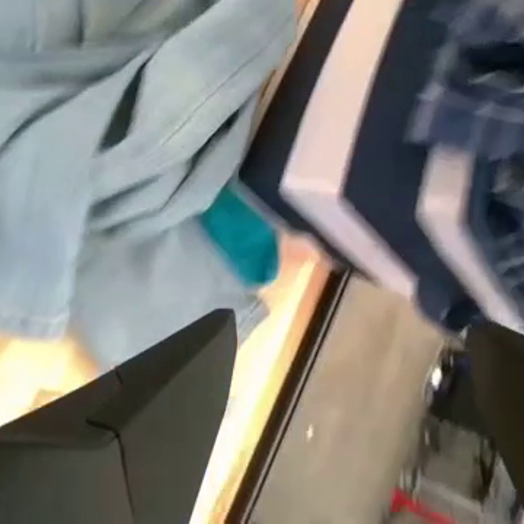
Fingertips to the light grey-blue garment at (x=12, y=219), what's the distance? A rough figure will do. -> 22 centimetres
